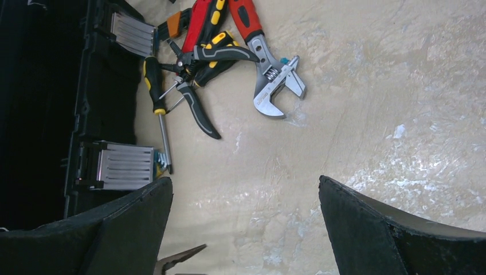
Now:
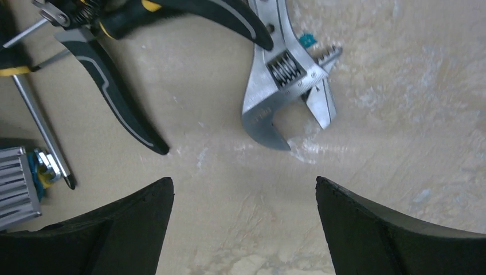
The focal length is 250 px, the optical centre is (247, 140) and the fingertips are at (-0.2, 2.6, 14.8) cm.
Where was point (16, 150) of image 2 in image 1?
[150, 148]
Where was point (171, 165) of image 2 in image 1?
[222, 148]
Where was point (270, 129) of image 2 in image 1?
[270, 104]
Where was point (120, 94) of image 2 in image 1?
[198, 106]
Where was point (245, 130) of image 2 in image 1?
[258, 111]
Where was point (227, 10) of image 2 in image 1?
[237, 52]
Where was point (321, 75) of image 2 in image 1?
[289, 69]
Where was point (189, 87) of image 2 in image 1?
[231, 101]
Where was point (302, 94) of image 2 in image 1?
[282, 81]
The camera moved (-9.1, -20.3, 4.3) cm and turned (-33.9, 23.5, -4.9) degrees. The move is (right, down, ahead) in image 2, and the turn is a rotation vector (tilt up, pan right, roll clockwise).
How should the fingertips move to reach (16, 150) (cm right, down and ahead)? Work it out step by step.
Same point in image 1: (150, 148)
Lens distortion: small
Without the rotation = (150, 148) rotated by (33.9, -23.5, 4.9) degrees = (-43, -70)
Shift in y = -70 - 150 = -220 px
Pixels from centre = -70 - 140 = -210 px
Depth = (focal length * move down - pixels from centre * move ahead) / shift = (250 * (-20.3) - (-210) * 4.3) / (-220) = (-5075 - (-903)) / (-220) = -4172 / (-220) = 19.0 cm
Right of the camera ≈ -17.9 cm
Down from the camera ≈ 0.7 cm
From the fingertips = (right, down, depth) - fingertips = (-17.9, 0.7, 19.0) - (-0.2, 2.6, 14.8) = (-17.7, -1.9, 4.2) cm
Is that point where the fingertips would close? no
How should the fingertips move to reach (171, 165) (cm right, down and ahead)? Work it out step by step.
Same point in image 1: (222, 148)
Lens distortion: small
Without the rotation = (222, 148) rotated by (33.9, -23.5, 4.9) degrees = (93, -41)
Shift in y = -41 - 165 = -206 px
Pixels from centre = -41 - 140 = -181 px
Depth = (focal length * move down - pixels from centre * move ahead) / shift = (250 * (-20.3) - (-181) * 4.3) / (-206) = (-5075 - (-778.3)) / (-206) = -4296.7 / (-206) = 20.9 cm
Right of the camera = (x - centre x) * depth / focal length = (171 - 247) * 20.9 / 250 = -6.4 cm
Down from the camera = (y - centre y) * depth / focal length = (165 - 140) * 20.9 / 250 = 2.1 cm
From the fingertips = (right, down, depth) - fingertips = (-6.4, 2.1, 20.9) - (-0.2, 2.6, 14.8) = (-6.2, -0.5, 6.1) cm
Is that point where the fingertips would close? no
